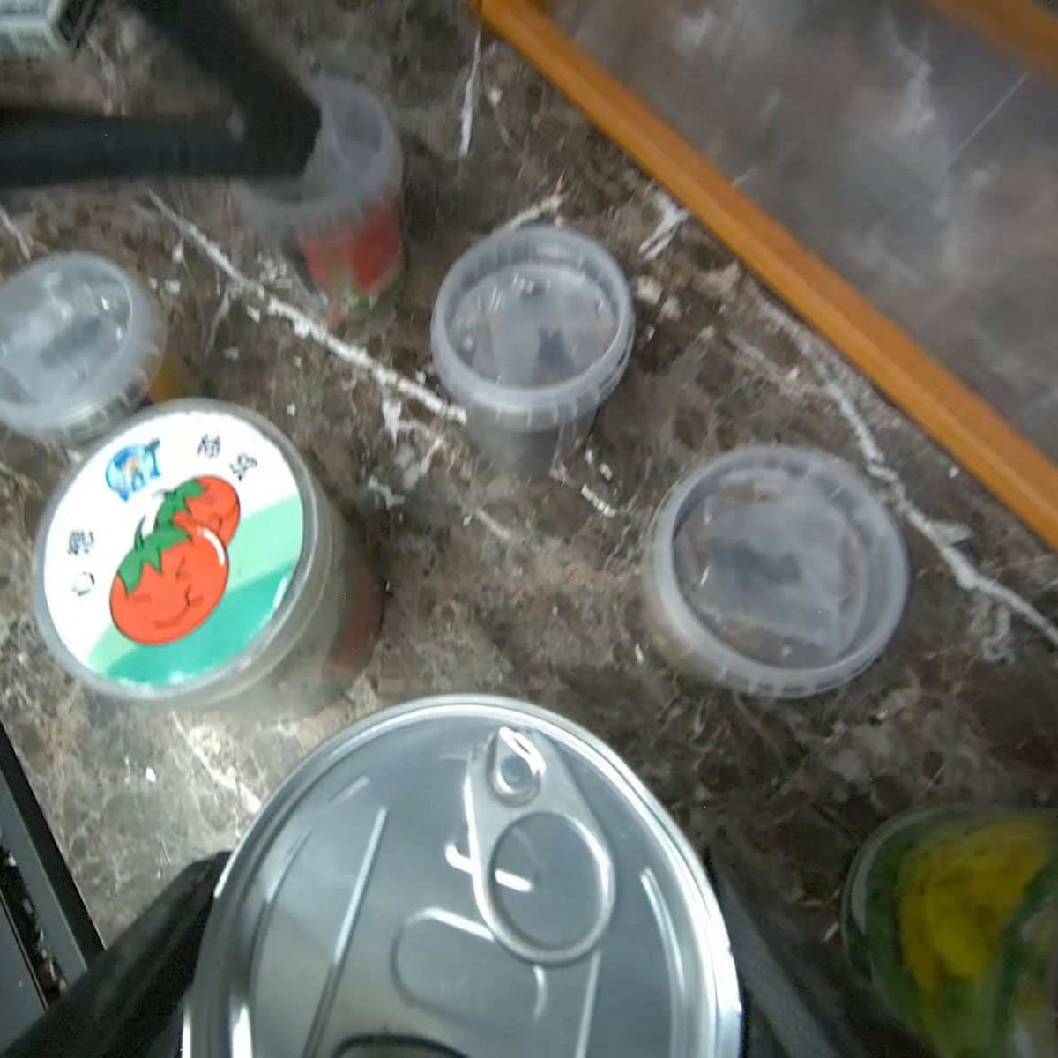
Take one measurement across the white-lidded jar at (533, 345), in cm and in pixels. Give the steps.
True size ~ 6.7 cm
Opposite edges: (441, 288), (608, 392)
Size in pixels = sqrt((608 - 441)**2 + (392 - 288)**2) = 197 px
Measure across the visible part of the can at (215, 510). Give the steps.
True size ~ 8.2 cm
Opposite edges: (195, 709), (226, 404)
Size in pixels = sqrt((226 - 195)**2 + (709 - 404)**2) = 307 px
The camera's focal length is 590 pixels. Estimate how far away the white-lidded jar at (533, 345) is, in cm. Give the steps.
Distance from the camera = focal length * true size / size in pixels = 590 * 6.7 / 197 = 20.1 cm
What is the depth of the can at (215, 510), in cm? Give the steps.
Distance from the camera = focal length * true size / size in pixels = 590 * 8.2 / 307 = 15.8 cm
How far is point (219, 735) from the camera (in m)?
0.235
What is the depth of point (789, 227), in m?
0.276
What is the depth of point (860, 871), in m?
0.193
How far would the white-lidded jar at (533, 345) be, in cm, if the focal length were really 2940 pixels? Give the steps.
Distance from the camera = focal length * true size / size in pixels = 2940 * 6.7 / 197 = 100.0 cm
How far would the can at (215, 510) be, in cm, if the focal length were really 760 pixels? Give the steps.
Distance from the camera = focal length * true size / size in pixels = 760 * 8.2 / 307 = 20.3 cm
